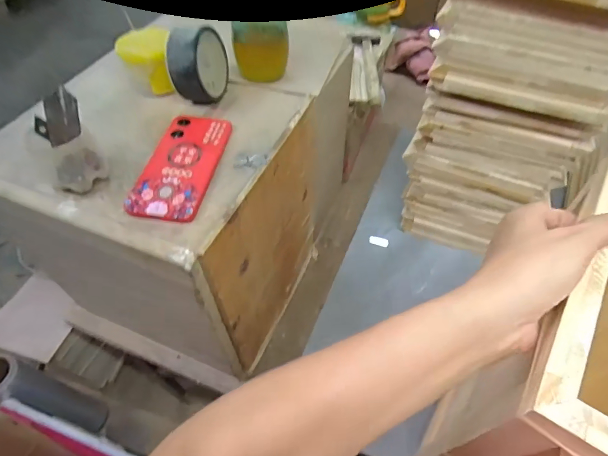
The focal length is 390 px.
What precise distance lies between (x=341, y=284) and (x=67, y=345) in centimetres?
62.3

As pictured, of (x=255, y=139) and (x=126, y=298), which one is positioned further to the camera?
(x=126, y=298)

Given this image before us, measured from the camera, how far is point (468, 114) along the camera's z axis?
0.59 m

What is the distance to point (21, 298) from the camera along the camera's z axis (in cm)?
95.3

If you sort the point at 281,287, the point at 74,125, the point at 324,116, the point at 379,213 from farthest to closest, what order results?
the point at 379,213
the point at 281,287
the point at 324,116
the point at 74,125

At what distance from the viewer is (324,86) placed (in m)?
0.57

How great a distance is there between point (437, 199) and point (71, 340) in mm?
840

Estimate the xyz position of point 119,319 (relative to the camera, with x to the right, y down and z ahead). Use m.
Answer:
(-0.316, 0.157, 0.690)

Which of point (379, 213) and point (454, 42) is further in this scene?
point (379, 213)

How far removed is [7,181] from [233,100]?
0.28 metres

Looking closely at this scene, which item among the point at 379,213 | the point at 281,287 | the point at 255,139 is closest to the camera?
the point at 255,139

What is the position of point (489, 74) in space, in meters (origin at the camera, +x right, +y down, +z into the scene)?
(0.253, -0.210, 0.525)

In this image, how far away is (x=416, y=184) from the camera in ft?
2.42

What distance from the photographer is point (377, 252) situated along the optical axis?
0.81m

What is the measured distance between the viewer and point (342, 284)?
773 mm

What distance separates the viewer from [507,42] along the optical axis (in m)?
0.49

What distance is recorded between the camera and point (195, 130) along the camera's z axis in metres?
0.51

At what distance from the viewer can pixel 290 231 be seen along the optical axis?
0.63 meters

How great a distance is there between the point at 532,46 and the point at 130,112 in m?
0.53

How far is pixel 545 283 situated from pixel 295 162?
1.243 feet

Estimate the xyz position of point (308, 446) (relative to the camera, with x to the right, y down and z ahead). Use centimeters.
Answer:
(0.3, 13.1, 23.6)

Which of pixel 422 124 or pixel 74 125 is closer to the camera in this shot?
pixel 74 125

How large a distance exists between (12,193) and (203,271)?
9.54 inches
